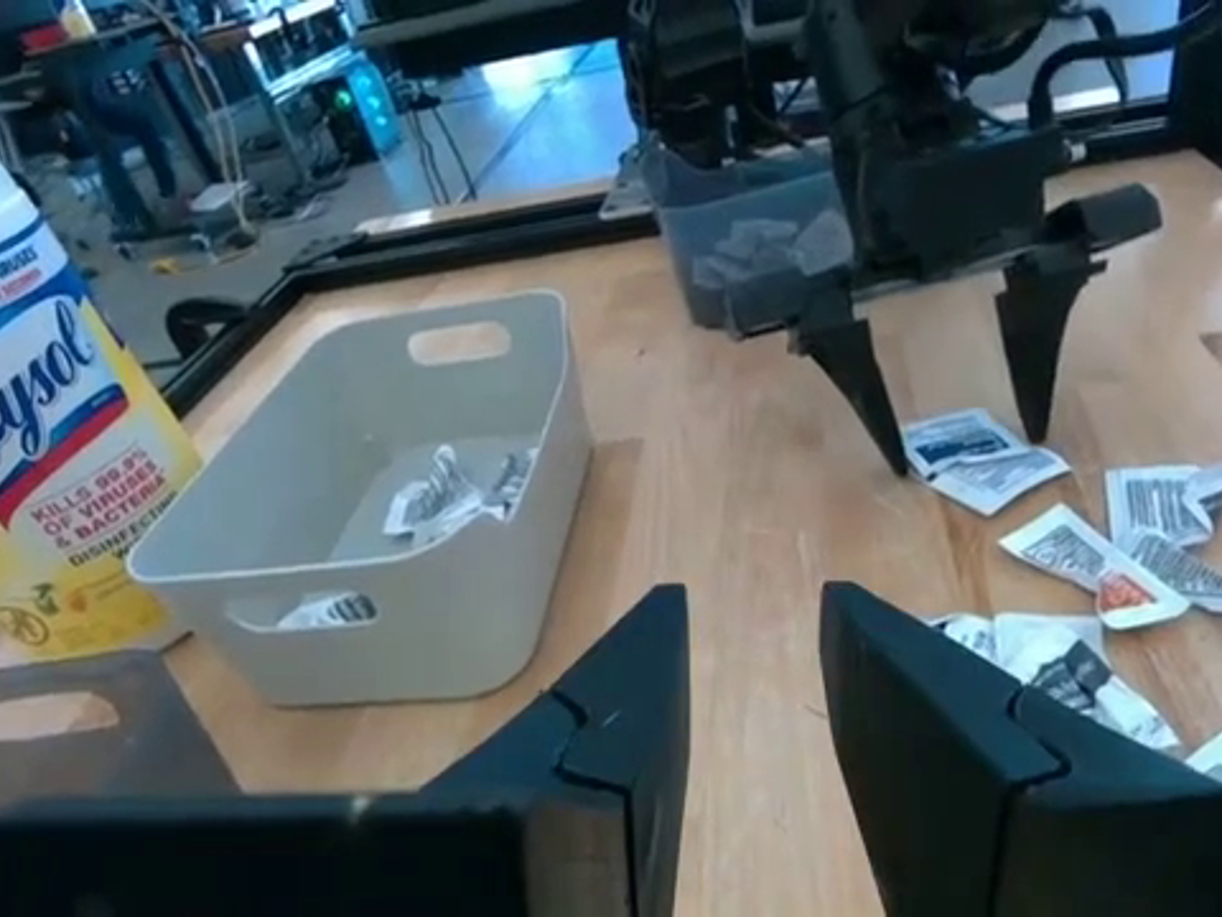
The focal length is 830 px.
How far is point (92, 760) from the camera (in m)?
0.28
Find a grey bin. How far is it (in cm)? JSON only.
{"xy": [266, 543], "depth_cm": 36.3}
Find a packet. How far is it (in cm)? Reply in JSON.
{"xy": [1057, 543], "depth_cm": 31.0}
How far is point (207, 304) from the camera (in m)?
0.67
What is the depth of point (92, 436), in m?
0.33
